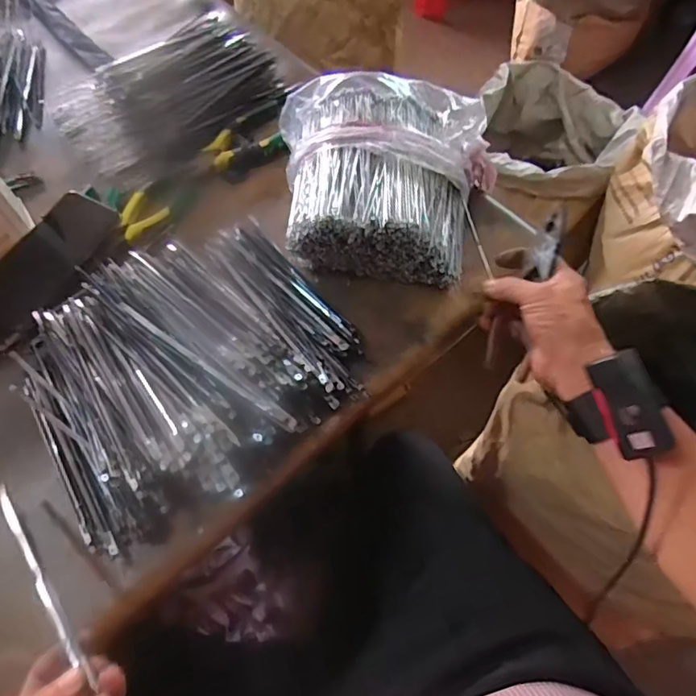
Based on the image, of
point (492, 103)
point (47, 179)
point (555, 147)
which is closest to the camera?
point (47, 179)

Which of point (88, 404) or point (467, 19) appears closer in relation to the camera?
point (88, 404)

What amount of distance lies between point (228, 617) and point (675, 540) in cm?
70.1

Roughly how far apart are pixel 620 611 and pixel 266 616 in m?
0.564

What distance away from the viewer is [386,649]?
52.7 cm

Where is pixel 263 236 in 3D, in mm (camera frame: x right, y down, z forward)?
(-88, -116, 542)

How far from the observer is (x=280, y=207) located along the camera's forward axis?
56.0 cm

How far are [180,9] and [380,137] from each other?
1.505 ft

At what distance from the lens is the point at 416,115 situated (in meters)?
0.529

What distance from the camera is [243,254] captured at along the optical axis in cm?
52.7

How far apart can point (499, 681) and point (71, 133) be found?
0.733 meters

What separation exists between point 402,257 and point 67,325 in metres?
0.312

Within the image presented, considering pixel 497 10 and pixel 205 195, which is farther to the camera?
pixel 497 10

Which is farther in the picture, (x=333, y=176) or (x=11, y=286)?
(x=11, y=286)

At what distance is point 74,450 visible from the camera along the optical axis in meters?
0.446

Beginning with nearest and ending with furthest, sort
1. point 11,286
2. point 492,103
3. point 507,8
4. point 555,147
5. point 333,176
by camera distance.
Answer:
point 333,176 → point 11,286 → point 492,103 → point 555,147 → point 507,8

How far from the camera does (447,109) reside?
0.540 metres

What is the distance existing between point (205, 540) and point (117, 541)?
0.229 feet

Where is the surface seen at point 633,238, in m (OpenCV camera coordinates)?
(0.402, -0.155, 0.734)

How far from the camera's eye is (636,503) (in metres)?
0.370

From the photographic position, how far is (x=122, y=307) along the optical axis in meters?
0.461

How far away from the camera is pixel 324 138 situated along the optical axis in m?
0.516

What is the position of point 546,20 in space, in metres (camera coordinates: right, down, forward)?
(0.573, -0.945, 1.505)
